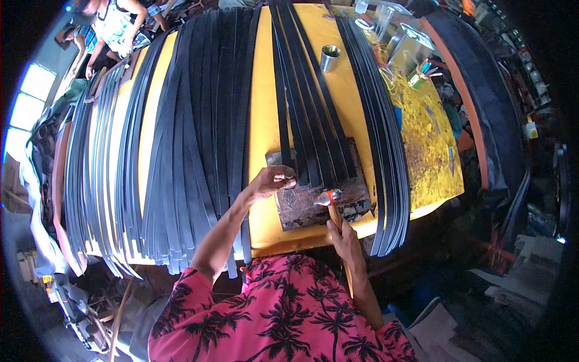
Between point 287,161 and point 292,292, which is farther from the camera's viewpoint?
point 287,161

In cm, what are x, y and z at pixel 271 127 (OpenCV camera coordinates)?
(-5.1, -21.3, 59.0)

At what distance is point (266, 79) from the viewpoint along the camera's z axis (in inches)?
23.69

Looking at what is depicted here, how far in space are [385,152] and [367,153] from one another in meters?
0.072

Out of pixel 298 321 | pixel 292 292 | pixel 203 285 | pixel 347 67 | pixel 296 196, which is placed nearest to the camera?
pixel 298 321

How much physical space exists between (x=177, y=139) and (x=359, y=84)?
704mm

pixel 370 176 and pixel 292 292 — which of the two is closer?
pixel 292 292

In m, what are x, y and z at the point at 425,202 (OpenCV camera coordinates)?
(0.542, 0.041, 0.575)

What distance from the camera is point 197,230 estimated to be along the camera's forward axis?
0.530 metres

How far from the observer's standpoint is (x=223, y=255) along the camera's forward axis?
398mm

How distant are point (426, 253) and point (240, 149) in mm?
1362

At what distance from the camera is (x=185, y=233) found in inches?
20.39

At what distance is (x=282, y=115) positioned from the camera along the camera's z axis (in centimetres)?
59.3

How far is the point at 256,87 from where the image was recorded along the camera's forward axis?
1.969ft

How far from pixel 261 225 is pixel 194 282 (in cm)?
31.0

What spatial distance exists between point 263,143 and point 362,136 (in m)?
0.337

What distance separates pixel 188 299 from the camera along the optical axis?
23.5cm

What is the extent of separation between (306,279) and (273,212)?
0.744ft

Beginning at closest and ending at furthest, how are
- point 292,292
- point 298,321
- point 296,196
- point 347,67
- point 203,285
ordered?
point 298,321 → point 203,285 → point 292,292 → point 296,196 → point 347,67

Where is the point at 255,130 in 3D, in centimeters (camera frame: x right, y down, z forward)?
(-10.2, -20.3, 58.9)

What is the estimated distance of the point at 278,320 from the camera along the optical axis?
0.241 m

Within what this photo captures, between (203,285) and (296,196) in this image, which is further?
(296,196)

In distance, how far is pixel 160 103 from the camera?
56.7cm
